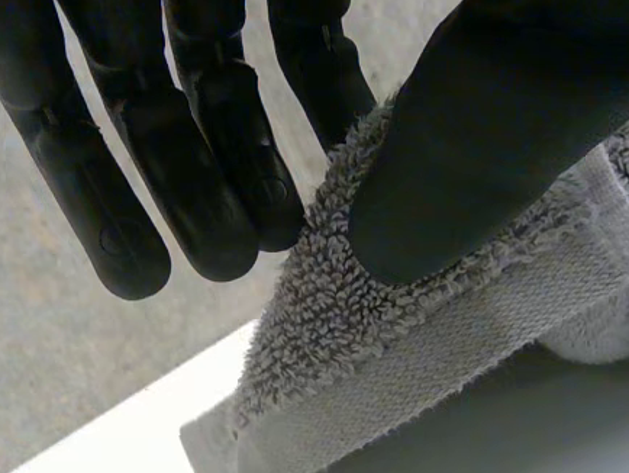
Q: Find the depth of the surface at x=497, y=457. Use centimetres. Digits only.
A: 23.8
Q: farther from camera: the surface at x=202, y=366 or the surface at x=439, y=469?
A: surface at x=202, y=366
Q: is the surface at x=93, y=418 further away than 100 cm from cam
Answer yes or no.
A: No
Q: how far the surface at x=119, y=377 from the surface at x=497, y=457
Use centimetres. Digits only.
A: 45.9
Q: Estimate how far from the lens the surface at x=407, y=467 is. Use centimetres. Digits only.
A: 25.6
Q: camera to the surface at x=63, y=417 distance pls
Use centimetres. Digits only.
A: 57.2
